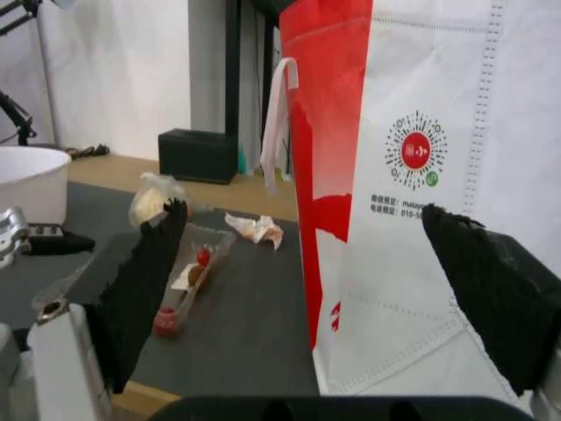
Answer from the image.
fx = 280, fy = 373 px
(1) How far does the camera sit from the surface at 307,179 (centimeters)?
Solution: Its depth is about 28.9 centimeters.
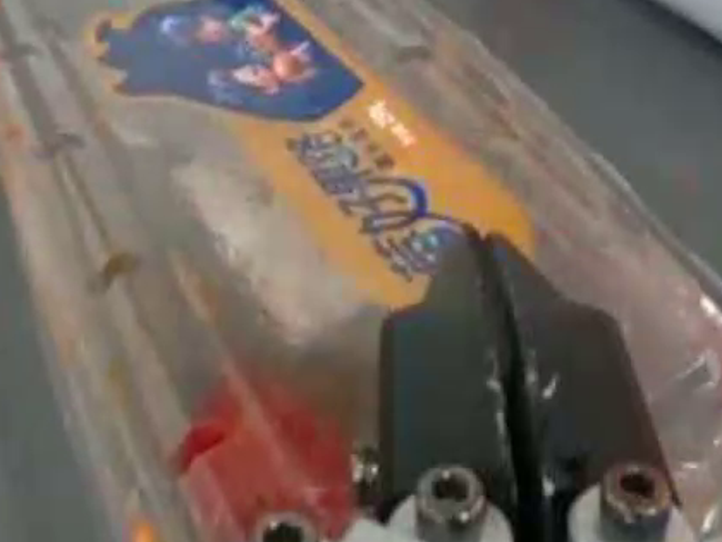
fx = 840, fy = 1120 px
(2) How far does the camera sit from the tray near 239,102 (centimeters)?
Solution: Its depth is about 22.8 centimeters.
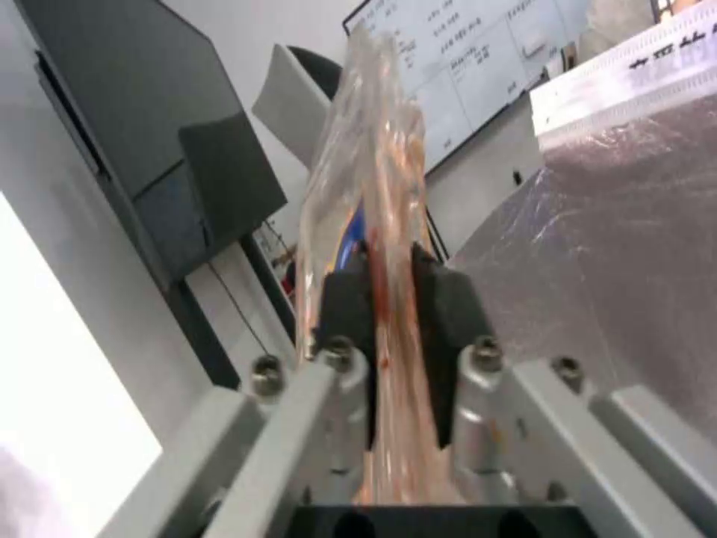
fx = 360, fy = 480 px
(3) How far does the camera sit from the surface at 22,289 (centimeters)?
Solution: Its depth is about 66.2 centimeters.
